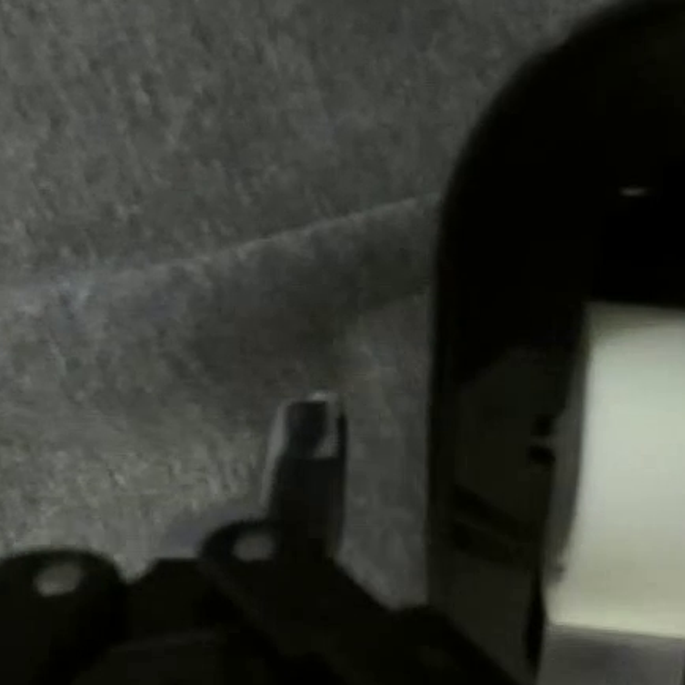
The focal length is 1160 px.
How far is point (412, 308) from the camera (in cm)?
20.0
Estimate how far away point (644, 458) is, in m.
0.139
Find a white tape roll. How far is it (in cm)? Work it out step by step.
Location: (660, 426)
Opposite edges: (643, 633), (672, 310)
Size in the image = sqrt((672 - 643)^2 + (633 - 310)^2) = 324 px
Physical size: about 4.2 cm
Depth = focal length * physical size / size in the image = 1160 * 4.2 / 324 = 15.0 cm
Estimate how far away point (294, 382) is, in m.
0.204
